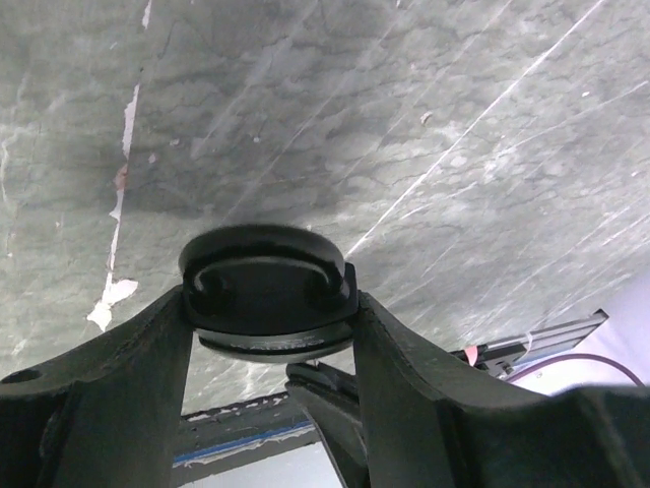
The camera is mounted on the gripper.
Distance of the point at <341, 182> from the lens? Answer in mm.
190

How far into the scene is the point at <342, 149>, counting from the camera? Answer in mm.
177

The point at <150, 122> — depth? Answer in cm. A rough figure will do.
13

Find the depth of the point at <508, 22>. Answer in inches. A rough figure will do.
7

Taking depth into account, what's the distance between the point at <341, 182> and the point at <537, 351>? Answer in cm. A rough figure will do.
51

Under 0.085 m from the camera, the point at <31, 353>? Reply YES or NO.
NO

